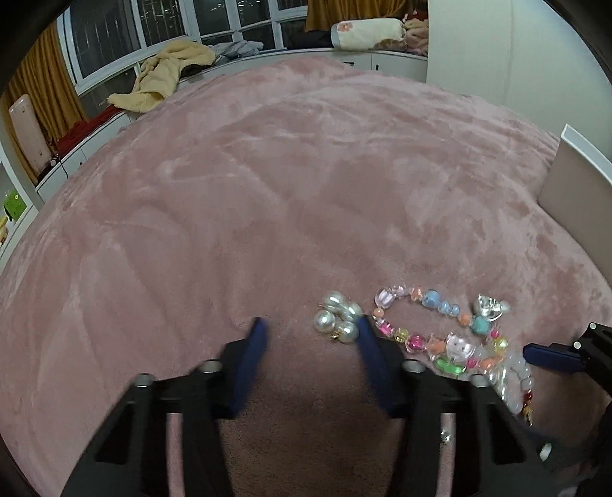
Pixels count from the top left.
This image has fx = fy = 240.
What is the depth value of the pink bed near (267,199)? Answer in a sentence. The distance from the camera to the pink bed near (267,199) is 0.169 meters.
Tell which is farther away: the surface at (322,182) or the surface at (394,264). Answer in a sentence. Between the surface at (322,182) and the surface at (394,264), the one lying at greater depth is the surface at (322,182).
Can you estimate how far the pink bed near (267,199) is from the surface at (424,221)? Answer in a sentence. As the crow flies, the surface at (424,221) to the pink bed near (267,199) is 0.116 meters.
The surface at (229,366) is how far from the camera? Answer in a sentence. The distance between the lens and the surface at (229,366) is 0.078 meters.
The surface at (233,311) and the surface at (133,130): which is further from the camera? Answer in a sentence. Between the surface at (233,311) and the surface at (133,130), the object deeper in the scene is the surface at (133,130).
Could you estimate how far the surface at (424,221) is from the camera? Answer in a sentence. The camera is separated from the surface at (424,221) by 0.153 meters.
